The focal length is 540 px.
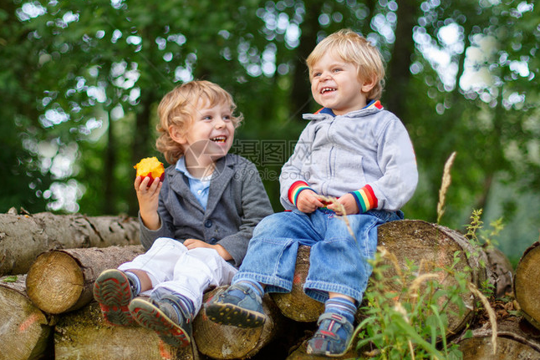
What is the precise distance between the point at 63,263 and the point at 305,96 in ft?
23.2

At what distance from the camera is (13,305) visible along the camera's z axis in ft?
8.24

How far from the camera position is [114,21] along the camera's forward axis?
5308 millimetres

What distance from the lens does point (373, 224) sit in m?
2.50

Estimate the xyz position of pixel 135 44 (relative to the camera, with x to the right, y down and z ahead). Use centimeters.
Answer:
(-138, -138, 545)

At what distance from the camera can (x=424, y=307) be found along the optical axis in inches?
85.6

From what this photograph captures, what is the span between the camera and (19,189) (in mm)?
5616

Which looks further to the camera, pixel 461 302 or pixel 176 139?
pixel 176 139

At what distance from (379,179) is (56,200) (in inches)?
187

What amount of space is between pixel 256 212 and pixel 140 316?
108 cm

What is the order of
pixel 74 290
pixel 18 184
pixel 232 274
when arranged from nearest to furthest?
pixel 74 290, pixel 232 274, pixel 18 184

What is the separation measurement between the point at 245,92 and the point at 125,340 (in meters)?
6.11

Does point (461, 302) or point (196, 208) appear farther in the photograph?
point (196, 208)

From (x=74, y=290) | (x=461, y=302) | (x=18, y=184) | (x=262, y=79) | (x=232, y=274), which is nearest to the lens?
(x=461, y=302)

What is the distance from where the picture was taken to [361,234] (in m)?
2.44

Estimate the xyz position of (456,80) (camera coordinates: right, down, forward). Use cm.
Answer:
(341, -182, 1000)

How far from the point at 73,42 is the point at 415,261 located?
14.8 ft

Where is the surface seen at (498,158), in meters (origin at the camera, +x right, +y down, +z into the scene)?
(3.86, -0.37, 9.34)

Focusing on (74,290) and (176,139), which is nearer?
(74,290)

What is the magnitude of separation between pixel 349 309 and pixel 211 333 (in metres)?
0.62

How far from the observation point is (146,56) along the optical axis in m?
5.57

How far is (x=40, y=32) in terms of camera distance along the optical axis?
5.50m

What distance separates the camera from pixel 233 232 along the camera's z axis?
313 cm
